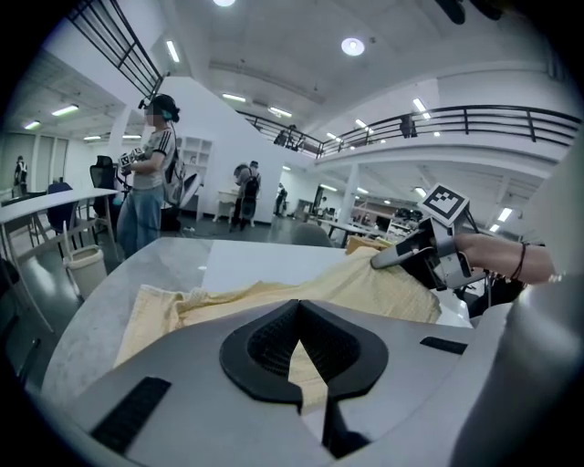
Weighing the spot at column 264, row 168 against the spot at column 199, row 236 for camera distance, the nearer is the spot at column 199, row 236.
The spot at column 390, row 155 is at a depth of 2.60 m.
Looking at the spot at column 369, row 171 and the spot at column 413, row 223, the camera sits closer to the spot at column 413, row 223.
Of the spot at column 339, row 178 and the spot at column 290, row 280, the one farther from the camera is the spot at column 339, row 178.
